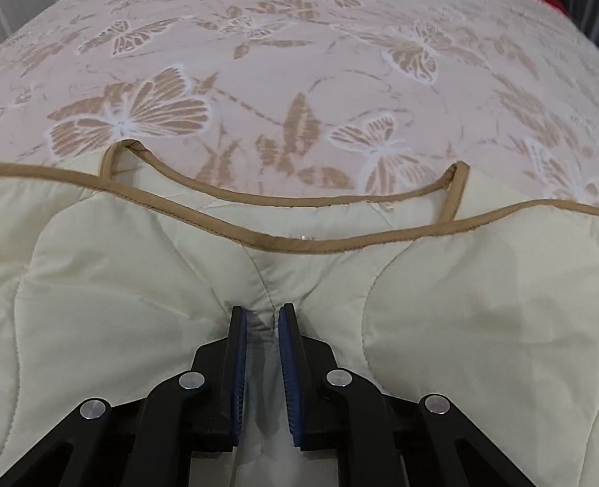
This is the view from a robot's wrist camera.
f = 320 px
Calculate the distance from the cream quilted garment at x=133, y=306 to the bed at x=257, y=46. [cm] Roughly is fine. 23 cm
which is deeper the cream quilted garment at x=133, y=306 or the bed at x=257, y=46 the bed
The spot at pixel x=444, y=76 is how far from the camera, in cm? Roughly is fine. 22 cm
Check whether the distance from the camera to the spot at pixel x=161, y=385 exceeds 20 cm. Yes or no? no
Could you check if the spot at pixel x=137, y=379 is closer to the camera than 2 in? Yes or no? no
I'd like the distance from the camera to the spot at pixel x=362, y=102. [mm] 195 mm
